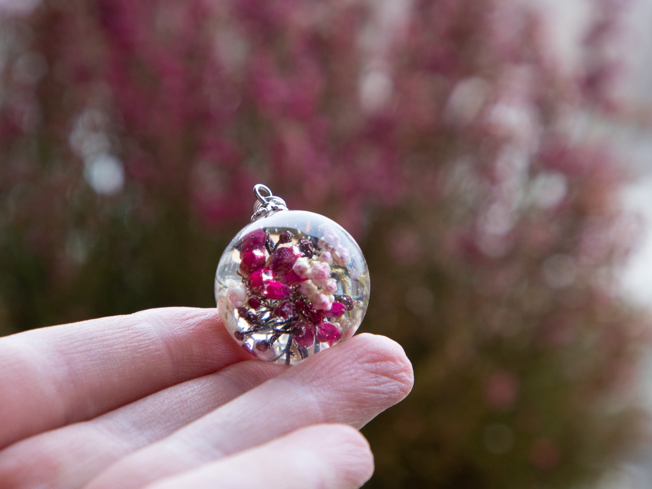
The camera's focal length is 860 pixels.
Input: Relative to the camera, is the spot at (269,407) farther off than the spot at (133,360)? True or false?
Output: False
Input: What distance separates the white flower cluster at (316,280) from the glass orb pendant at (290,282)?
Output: Best guess: 0.5 cm.
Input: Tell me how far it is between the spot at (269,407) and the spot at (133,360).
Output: Around 3.5 cm, point to point.
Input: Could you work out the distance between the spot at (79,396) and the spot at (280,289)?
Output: About 4.4 cm, straight-line.
